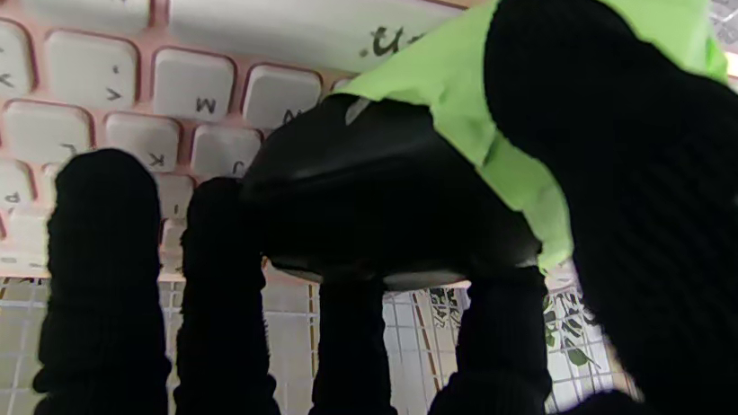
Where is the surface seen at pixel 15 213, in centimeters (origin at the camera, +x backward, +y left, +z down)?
(-12.5, 9.1, 0.1)

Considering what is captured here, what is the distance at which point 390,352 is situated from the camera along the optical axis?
17.06 inches

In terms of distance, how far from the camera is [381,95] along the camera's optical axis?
0.10m

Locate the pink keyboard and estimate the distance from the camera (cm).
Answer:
(33, 53), 9.0 cm

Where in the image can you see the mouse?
(437, 152)

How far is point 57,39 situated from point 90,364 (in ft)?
0.19

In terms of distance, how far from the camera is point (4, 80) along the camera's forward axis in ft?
0.30

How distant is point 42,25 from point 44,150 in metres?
0.04

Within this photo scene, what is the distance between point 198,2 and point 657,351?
0.289 ft

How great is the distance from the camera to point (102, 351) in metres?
0.09

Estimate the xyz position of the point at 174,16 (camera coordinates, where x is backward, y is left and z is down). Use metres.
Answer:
(-0.089, 0.036, -0.035)

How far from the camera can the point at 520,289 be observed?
14.1 cm

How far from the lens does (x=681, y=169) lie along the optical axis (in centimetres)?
5.5

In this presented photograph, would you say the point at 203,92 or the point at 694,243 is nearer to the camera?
the point at 694,243

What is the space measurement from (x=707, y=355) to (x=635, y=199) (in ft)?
0.06

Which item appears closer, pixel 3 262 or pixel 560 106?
pixel 560 106

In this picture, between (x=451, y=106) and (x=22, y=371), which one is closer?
(x=451, y=106)

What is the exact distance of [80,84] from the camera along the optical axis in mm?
98

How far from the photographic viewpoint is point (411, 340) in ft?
1.48
